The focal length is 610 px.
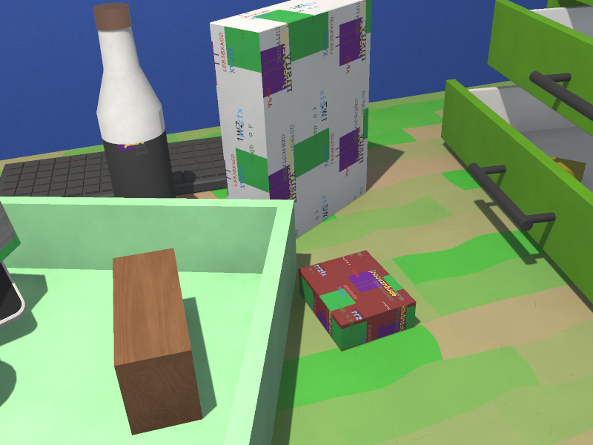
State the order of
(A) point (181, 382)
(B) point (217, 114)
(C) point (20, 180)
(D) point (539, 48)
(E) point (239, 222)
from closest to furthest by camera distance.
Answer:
(A) point (181, 382) → (E) point (239, 222) → (D) point (539, 48) → (C) point (20, 180) → (B) point (217, 114)

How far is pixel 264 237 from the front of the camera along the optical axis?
550 mm

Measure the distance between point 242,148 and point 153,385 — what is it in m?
0.247

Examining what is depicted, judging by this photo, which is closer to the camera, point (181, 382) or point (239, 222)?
point (181, 382)

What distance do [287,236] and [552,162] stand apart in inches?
10.11

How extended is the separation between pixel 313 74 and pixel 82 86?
52.6 cm

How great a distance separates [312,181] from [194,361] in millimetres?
226

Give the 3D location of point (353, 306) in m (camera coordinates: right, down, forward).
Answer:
(0.046, 0.067, 0.486)

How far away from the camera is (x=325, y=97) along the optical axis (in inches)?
23.12

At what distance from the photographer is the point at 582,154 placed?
2.424 feet

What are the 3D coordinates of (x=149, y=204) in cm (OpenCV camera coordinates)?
(-13.1, -1.6, 54.5)

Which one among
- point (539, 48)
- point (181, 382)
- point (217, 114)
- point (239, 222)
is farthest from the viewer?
point (217, 114)

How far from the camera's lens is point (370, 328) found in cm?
48.4

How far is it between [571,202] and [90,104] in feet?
2.418

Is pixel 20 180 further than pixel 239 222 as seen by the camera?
Yes

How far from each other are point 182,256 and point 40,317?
5.22 inches

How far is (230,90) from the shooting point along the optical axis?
0.545m

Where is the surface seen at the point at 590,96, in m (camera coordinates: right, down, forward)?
(0.269, -0.116, 0.559)

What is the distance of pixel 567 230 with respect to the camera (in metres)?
0.527

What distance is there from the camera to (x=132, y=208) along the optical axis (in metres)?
0.546

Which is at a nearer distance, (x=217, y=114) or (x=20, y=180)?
(x=20, y=180)

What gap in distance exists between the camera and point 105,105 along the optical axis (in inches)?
21.68

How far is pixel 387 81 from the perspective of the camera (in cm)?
111.7
